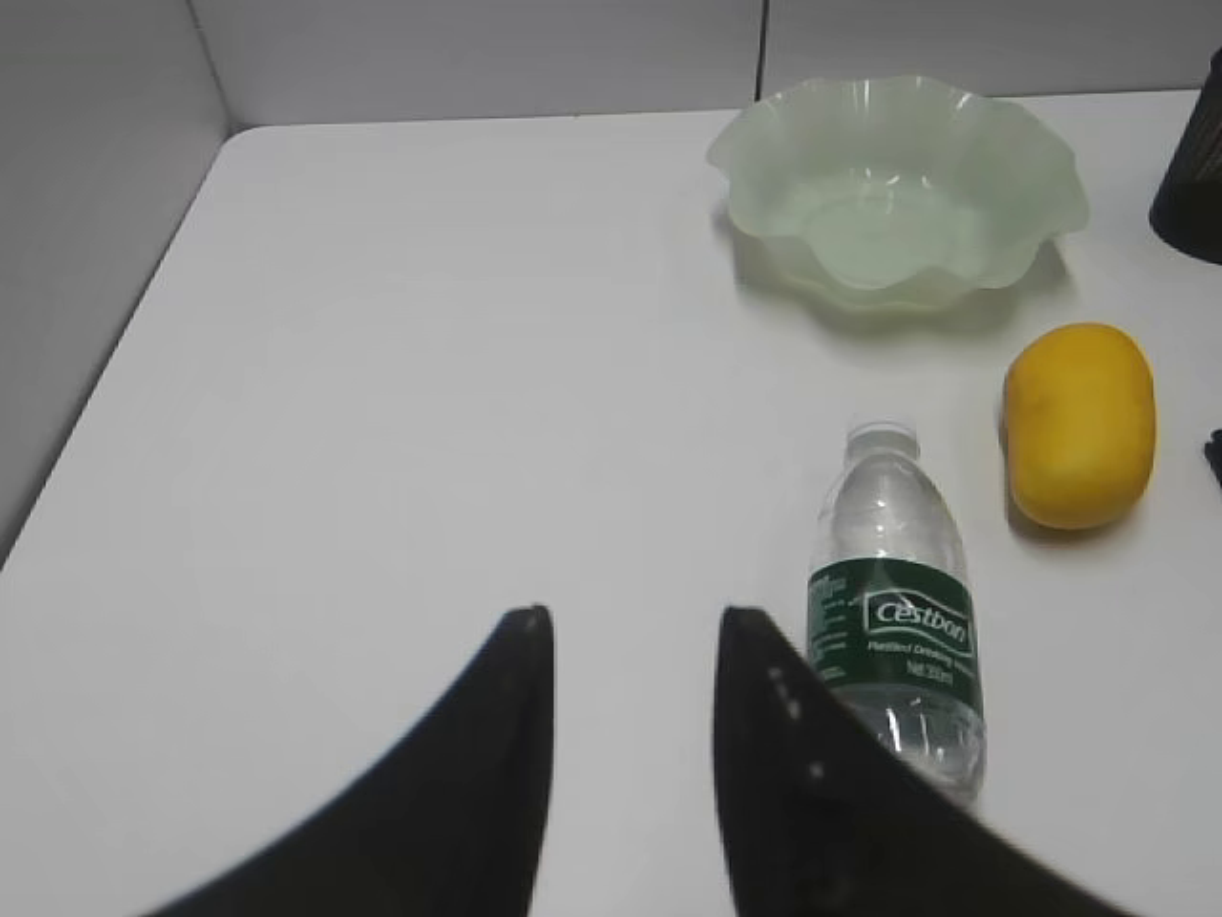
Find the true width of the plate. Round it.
19 cm
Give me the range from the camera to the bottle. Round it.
34 cm
